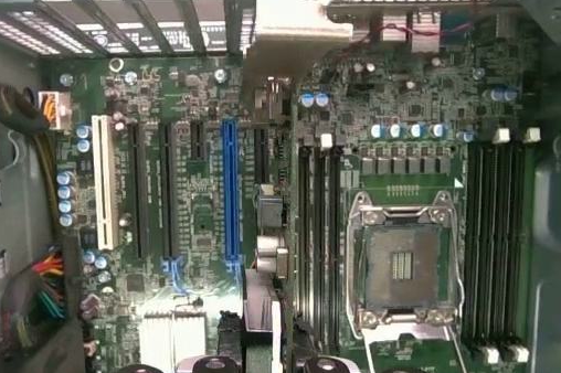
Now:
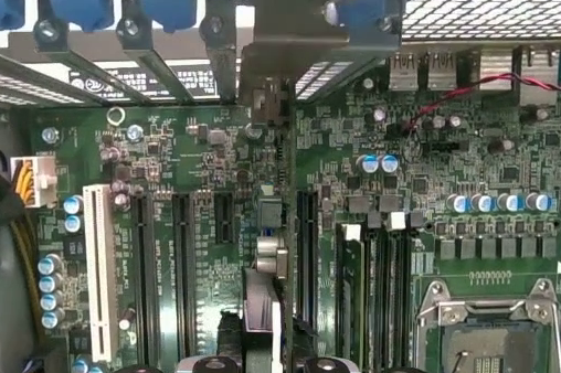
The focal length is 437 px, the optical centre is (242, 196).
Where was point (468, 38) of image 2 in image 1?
[370, 1]
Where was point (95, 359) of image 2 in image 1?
[100, 247]
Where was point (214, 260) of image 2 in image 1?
[191, 176]
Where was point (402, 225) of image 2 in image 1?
[330, 144]
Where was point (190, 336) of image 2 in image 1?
[173, 235]
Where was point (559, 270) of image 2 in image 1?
[455, 185]
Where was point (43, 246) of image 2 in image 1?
[60, 165]
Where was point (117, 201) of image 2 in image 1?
[117, 127]
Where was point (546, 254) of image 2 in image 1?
[443, 171]
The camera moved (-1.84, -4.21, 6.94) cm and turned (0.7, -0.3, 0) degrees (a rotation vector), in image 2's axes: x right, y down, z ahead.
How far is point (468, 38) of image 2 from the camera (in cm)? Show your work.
Match in image 1: (370, 1)
Lens distortion: small
Without the rotation = (370, 1) rotated by (-0.7, 0.3, 0) degrees = (372, 7)
Parallax in x = 372 - 468 = -96 px
Pixels from centre = 372 - 242 = 130 px
Depth = (focal length × move right - pixels from centre × move ahead) / parallax = (437 × (-1.84) - 130 × 6.94) / (-96) = (-804.08 - 902.2) / (-96) = -1706.28 / (-96) = 17.8 cm
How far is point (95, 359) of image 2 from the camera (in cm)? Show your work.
Match in image 1: (100, 247)
Lens distortion: small
Without the rotation = (100, 247) rotated by (-0.7, 0.3, 0) degrees = (102, 252)
Parallax in y = 252 - 359 = -107 px
Pixels from centre = 252 - 196 = 56 px
Depth = (focal length × move down - pixels from centre × move ahead) / parallax = (437 × (-4.21) - 56 × 6.94) / (-107) = (-1839.77 - 388.64) / (-107) = -2228.41 / (-107) = 20.8 cm
